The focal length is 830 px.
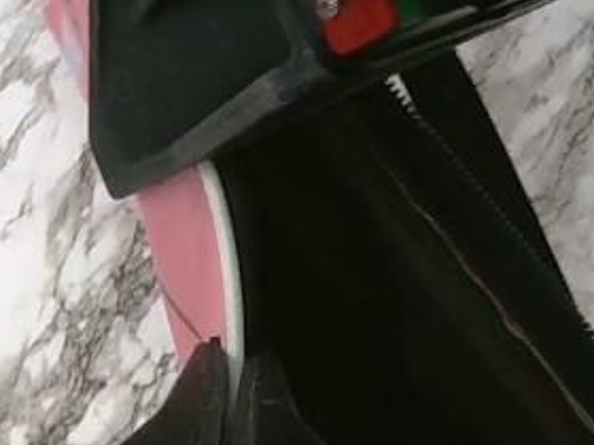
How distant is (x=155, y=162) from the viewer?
13.6cm

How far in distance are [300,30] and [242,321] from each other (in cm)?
7.5

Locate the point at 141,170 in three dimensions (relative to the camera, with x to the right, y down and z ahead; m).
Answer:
(-0.026, -0.009, 0.141)

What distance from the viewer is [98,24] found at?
0.14m

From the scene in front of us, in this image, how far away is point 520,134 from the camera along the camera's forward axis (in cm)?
36.2

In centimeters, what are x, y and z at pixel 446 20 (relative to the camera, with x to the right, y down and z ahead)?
(1.4, -2.0, 8.2)

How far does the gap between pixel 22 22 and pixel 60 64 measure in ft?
0.16

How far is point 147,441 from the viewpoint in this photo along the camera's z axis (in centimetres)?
9.8

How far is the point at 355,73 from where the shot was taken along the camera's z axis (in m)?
0.08

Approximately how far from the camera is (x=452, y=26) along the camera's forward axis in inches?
3.52

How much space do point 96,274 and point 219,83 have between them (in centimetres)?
31.6

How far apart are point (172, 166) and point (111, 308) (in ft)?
0.94

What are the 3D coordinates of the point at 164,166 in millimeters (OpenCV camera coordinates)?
(-21, -9, 134)

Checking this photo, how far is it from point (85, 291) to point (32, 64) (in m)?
0.15

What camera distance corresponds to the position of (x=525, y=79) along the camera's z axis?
0.37 m

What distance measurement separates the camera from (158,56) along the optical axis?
12.7 cm

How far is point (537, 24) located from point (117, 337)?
9.55 inches

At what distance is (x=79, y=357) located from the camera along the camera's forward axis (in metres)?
0.40

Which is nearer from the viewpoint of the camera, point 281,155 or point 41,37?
point 281,155
